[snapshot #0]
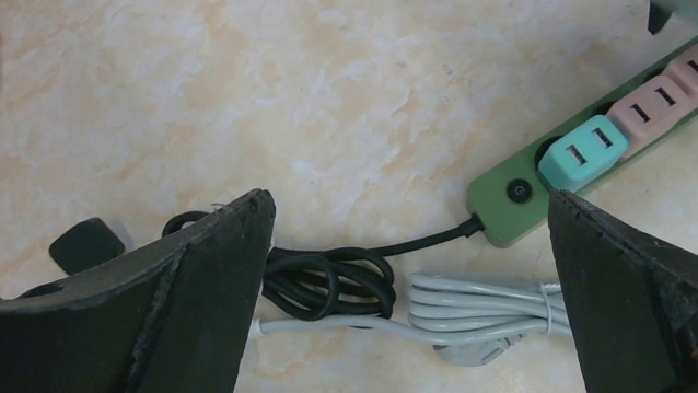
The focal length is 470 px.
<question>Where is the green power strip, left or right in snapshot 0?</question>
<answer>right</answer>
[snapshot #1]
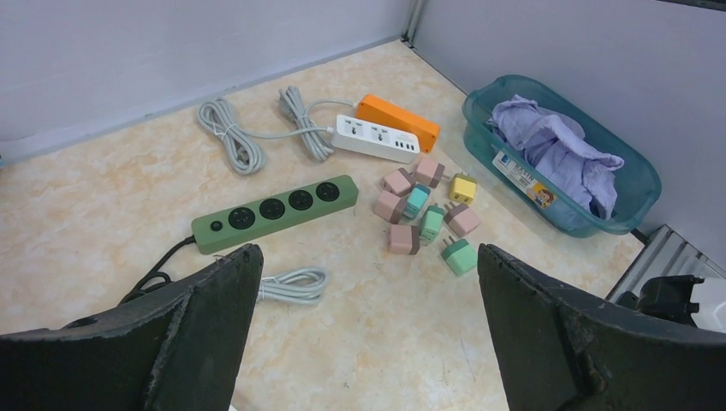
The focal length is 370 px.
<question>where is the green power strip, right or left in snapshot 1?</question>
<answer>left</answer>
